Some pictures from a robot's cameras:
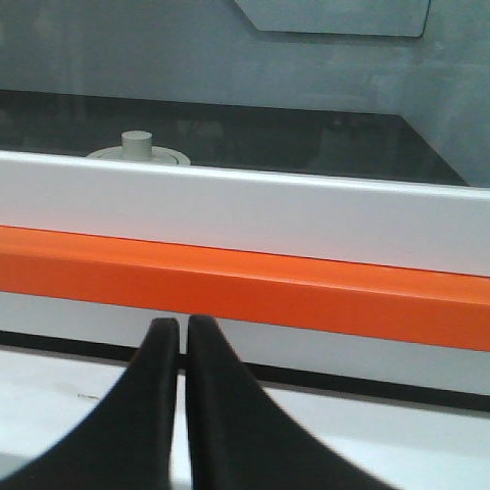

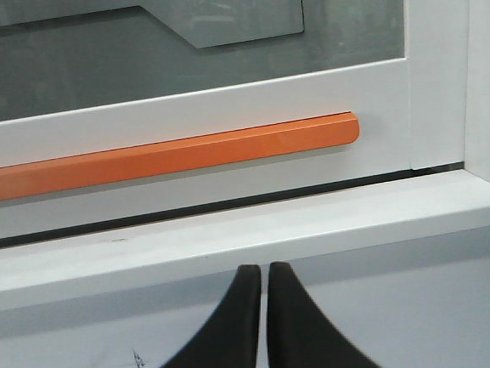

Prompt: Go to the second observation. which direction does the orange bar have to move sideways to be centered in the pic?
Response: right

